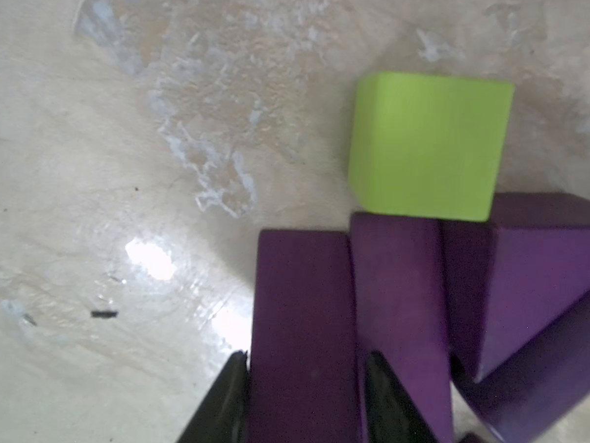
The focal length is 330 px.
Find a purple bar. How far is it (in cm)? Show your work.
Pixel: (303, 301)
Opposite edges: (249, 350), (356, 350)
Span in pixels = 356 − 249 = 107 px
Actual span ≈ 2.9 cm
Depth = focal length × actual span / span in pixels = 330 × 2.9 / 107 = 8.9 cm
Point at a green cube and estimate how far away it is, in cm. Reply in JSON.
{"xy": [428, 146], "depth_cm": 7.3}
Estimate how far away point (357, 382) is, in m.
0.086
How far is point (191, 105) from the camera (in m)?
0.100
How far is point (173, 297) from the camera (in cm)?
11.3
